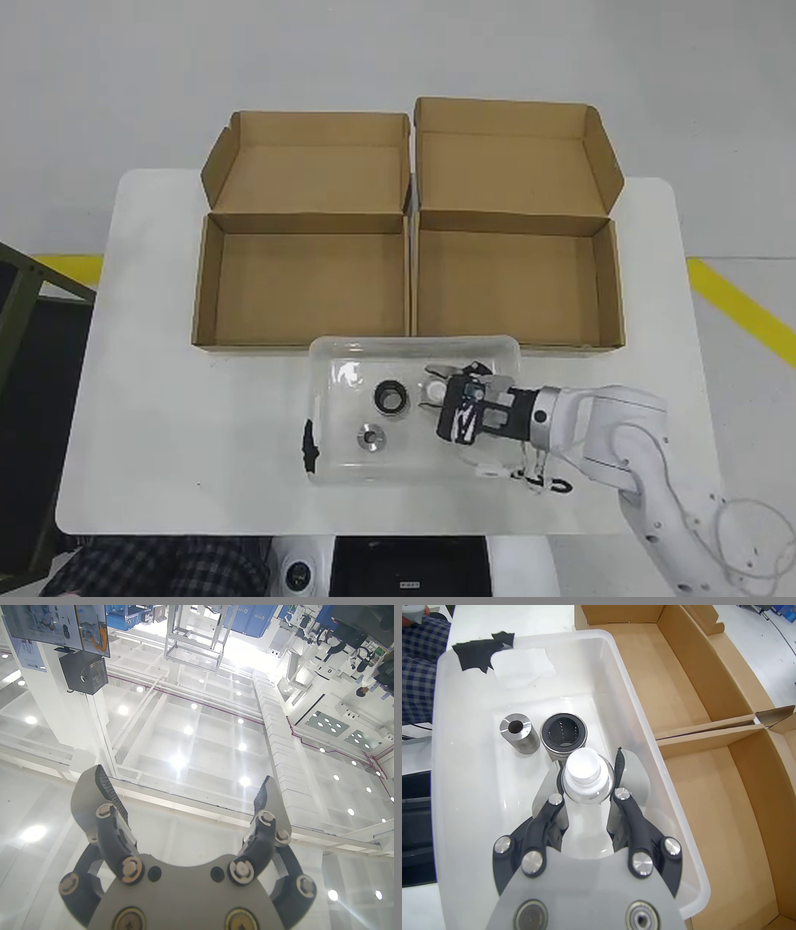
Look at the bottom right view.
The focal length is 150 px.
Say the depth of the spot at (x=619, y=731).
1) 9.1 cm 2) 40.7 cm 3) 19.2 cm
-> 3
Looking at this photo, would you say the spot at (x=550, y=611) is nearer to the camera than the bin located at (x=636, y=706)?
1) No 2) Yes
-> 1
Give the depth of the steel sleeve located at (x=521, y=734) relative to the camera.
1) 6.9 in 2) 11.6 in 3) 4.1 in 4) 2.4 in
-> 1
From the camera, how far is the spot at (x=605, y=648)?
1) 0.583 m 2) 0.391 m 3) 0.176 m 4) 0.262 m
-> 3
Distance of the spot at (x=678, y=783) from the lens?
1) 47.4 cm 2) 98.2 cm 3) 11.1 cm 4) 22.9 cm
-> 4
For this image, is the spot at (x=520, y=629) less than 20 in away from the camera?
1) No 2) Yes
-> 2
